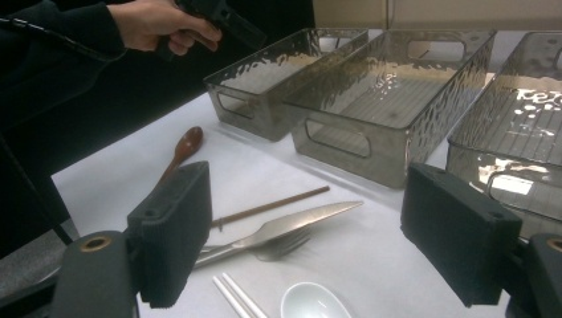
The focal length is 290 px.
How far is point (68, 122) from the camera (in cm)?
112.6
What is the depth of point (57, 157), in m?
1.151
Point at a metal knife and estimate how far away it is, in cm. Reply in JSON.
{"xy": [276, 228], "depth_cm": 27.1}
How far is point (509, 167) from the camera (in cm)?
20.0
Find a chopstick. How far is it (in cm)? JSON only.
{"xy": [239, 300], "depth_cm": 24.0}
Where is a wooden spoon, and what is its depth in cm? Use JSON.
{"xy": [190, 142], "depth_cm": 43.9}
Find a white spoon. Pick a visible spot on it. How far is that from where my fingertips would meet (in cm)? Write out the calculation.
Where the fingertips would meet: at (303, 176), depth: about 11.2 cm
White spoon: at (309, 301), depth: about 21.1 cm
Forward = object depth - fingertip depth = 21.1 - 11.2 = 9.9 cm
Right of the fingertips: about 1.2 cm
Down from the fingertips: about 9.8 cm
Straight-line distance = sqrt(forward^2 + right^2 + down^2) = sqrt(9.9^2 + 1.2^2 + 9.8^2) = 14.0 cm
